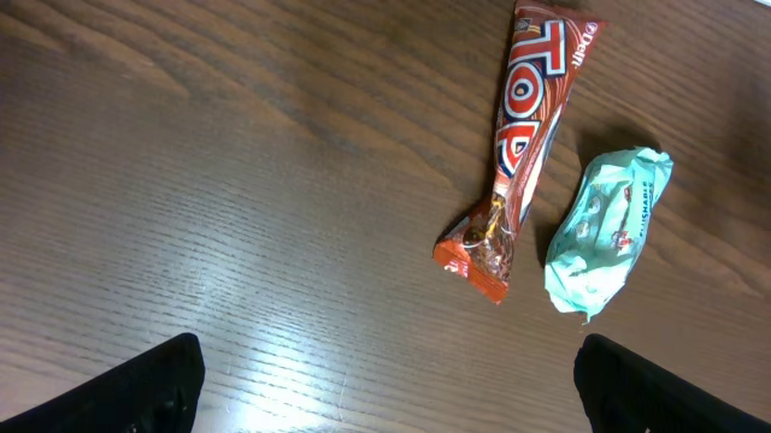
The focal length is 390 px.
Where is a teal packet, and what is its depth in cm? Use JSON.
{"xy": [595, 248], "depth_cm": 24.3}
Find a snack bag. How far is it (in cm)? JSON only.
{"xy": [555, 35], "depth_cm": 21.4}
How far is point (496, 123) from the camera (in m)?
0.231
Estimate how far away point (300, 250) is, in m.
0.243
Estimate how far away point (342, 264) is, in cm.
24.9
